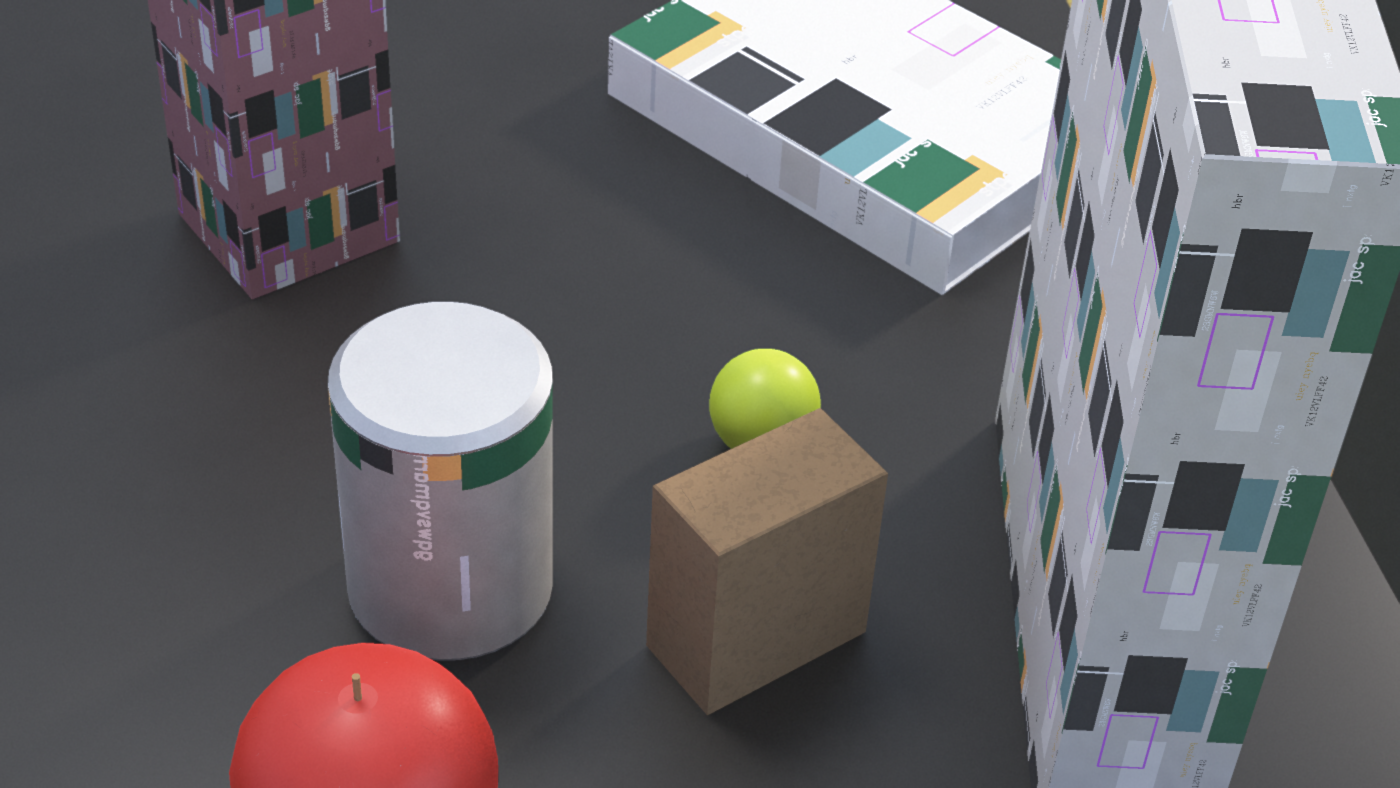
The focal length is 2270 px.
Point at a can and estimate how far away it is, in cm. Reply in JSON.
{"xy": [444, 477], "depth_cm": 73.4}
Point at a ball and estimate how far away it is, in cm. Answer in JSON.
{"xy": [760, 395], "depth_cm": 85.3}
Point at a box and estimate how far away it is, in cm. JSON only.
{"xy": [763, 558], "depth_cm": 74.9}
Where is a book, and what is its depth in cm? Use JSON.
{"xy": [857, 116], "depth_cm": 99.5}
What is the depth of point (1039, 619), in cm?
77.1
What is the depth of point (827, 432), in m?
0.776
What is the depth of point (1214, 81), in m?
0.584
